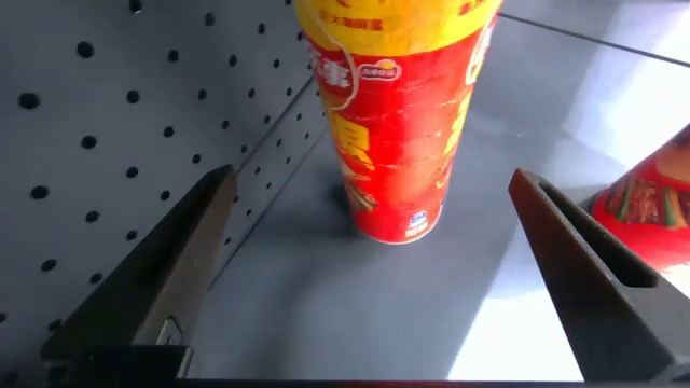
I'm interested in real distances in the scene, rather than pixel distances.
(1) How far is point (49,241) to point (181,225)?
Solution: approx 8.7 centimeters
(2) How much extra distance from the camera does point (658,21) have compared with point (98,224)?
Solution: The gap is 17.3 centimeters.
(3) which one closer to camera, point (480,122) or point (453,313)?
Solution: Going with point (453,313).
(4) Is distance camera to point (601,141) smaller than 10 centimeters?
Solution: No
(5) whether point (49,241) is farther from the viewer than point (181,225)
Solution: Yes
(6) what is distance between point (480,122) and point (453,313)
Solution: 16.0 centimeters or so.
